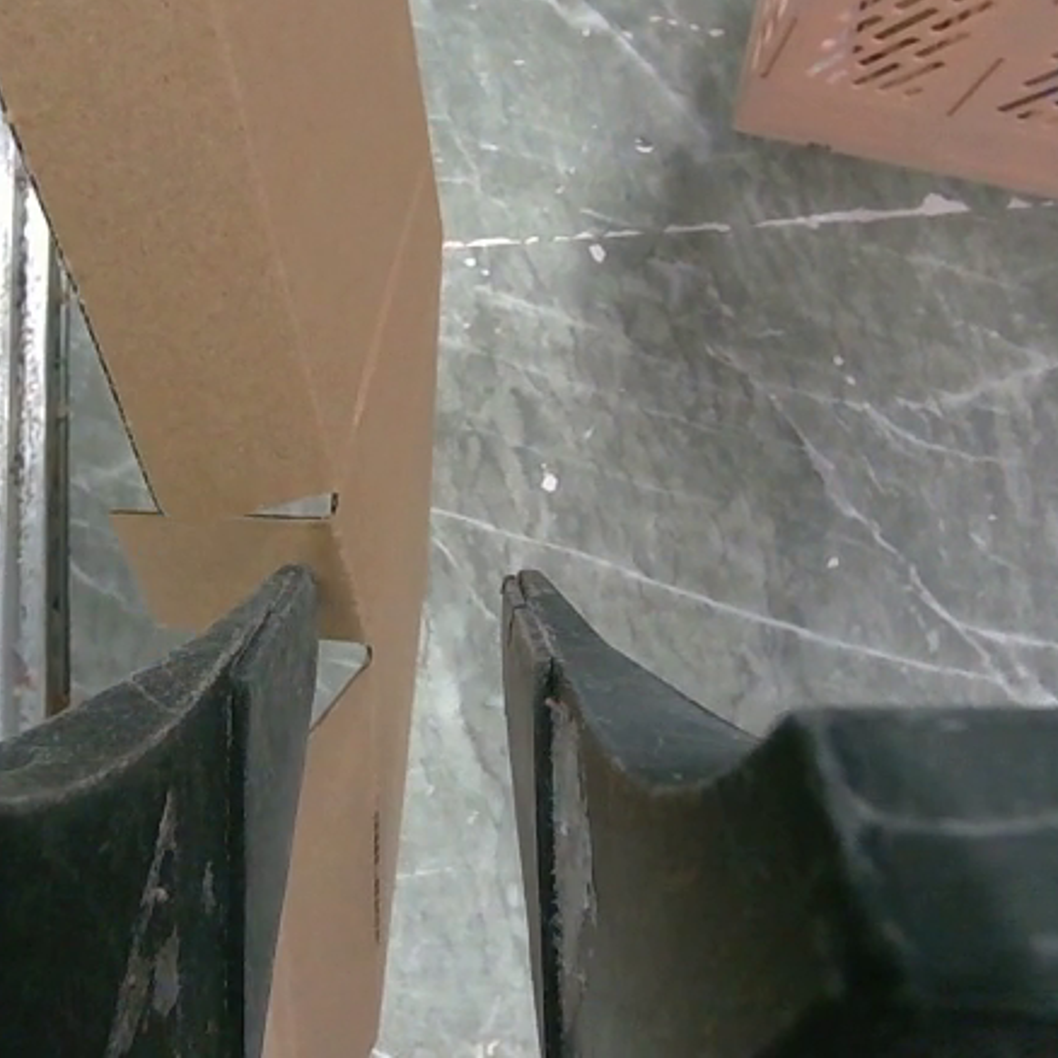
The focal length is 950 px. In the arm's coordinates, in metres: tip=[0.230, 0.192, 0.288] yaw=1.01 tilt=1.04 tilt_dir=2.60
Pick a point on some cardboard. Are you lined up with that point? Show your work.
Cardboard: pixel (204, 56)
Spot straight below the gripper: (464, 604)
Error right in the image: about -0.024 m
Error up in the image: about 0.061 m
Image right, in the arm's axes = (cos(yaw), sin(yaw)) = (cos(1.01), sin(1.01)) = (0.532, 0.847)
Image up, in the arm's axes = (-sin(yaw), cos(yaw)) = (-0.847, 0.532)
Move = error right * image right + error up * image up = -0.024 * (0.532, 0.847) + 0.061 * (-0.847, 0.532) = (-0.064, 0.012) m
Target = tip + move = (0.230, 0.192) + (-0.064, 0.012) = (0.166, 0.204) m
Length of the move = sqrt((-0.064)^2 + 0.012^2) = 0.065 m
Lined up (within 0.02 m)? 0.065 >= 0.02, so no
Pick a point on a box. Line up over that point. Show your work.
Box: pixel (1010, 44)
Spot straight below the gripper: (464, 604)
Error right in the image: about 0.208 m
Error up in the image: about 0.208 m
Image right, in the arm's axes = (cos(yaw), sin(yaw)) = (cos(1.01), sin(1.01)) = (0.532, 0.847)
Image up, in the arm's axes = (-sin(yaw), cos(yaw)) = (-0.847, 0.532)
Move = error right * image right + error up * image up = 0.208 * (0.532, 0.847) + 0.208 * (-0.847, 0.532) = (-0.066, 0.287) m
Target = tip + move = (0.230, 0.192) + (-0.066, 0.287) = (0.164, 0.479) m
Length of the move = sqrt((-0.066)^2 + 0.287^2) = 0.294 m
Lined up to begin with (within 0.02 m)? 0.294 >= 0.02, so no
